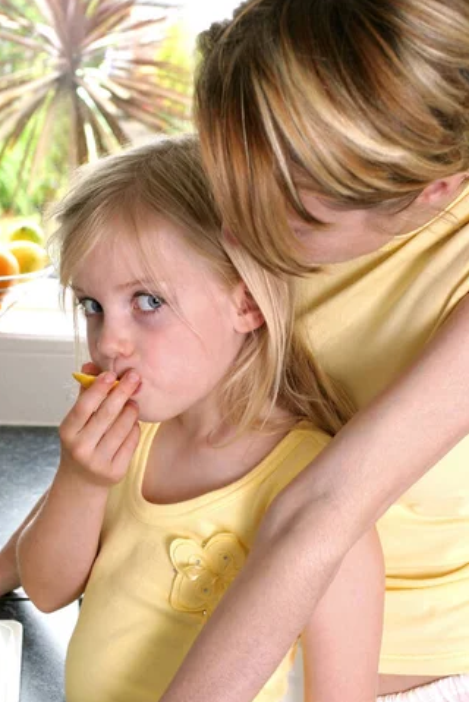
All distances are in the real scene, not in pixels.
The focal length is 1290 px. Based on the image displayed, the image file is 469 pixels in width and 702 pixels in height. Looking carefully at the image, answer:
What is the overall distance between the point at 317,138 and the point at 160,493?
446 mm

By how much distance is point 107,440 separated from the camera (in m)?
1.21

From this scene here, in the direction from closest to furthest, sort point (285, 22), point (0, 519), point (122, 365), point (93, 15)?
1. point (285, 22)
2. point (122, 365)
3. point (0, 519)
4. point (93, 15)

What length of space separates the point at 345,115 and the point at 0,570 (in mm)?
791

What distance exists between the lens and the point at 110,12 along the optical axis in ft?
7.95

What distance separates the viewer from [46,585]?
1331 mm

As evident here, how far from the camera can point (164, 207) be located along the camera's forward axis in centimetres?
119

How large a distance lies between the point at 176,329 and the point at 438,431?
0.86ft

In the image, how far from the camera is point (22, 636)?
1.44 meters

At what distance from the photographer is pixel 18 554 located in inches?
53.5

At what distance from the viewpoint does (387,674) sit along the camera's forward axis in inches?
51.5

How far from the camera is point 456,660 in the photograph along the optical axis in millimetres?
1293

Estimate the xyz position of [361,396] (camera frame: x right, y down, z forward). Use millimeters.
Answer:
(128, 46, 1308)

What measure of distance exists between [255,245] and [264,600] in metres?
0.29

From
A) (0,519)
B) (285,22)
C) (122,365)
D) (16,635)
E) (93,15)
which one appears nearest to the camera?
(285,22)

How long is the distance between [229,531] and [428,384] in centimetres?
25

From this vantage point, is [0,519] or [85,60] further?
[85,60]

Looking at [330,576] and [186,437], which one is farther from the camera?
[186,437]

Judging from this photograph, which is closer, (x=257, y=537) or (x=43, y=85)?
(x=257, y=537)

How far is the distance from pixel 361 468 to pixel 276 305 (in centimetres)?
22

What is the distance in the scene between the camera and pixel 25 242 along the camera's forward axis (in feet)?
7.51

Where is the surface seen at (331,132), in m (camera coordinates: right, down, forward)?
(0.07, -0.16, 0.98)

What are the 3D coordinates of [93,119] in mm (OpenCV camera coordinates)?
(-269, -440, 2460)
